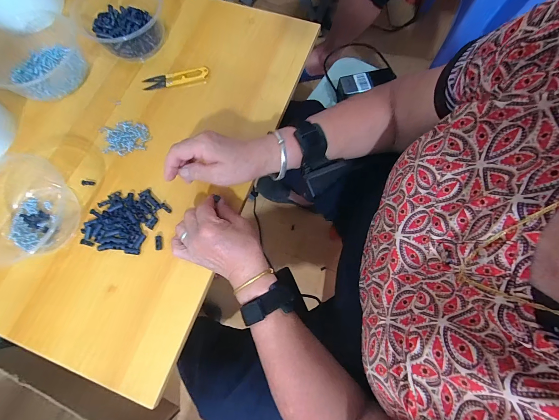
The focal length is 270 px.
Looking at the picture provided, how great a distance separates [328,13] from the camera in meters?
1.002

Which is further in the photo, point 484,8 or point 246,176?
point 484,8

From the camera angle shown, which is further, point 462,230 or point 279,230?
point 279,230

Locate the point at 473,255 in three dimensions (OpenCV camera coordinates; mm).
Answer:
(133, 31, 187)

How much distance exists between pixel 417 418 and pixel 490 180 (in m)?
0.165

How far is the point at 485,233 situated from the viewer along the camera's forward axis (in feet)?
0.595

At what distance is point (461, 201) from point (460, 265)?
1.90 inches

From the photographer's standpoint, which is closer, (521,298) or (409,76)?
(521,298)

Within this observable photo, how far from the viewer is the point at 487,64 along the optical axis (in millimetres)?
215

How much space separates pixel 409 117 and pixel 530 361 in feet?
0.866

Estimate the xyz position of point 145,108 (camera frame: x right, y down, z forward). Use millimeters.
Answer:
(-200, -151, 405)

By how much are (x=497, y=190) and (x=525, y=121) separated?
1.85 inches

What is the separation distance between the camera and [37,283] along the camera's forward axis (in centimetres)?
32.4

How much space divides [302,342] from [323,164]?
204 mm

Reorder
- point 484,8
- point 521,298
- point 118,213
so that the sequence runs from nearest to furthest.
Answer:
1. point 521,298
2. point 118,213
3. point 484,8

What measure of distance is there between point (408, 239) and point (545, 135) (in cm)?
11.1

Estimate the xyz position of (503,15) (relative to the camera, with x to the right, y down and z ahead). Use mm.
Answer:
(490, -425, 594)

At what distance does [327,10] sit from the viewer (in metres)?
0.992

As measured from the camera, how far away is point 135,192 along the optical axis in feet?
1.206

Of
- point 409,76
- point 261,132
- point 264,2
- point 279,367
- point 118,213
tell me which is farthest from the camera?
point 264,2

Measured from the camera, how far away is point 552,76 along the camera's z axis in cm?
16.4

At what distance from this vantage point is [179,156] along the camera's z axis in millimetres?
300

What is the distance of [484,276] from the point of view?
0.578ft
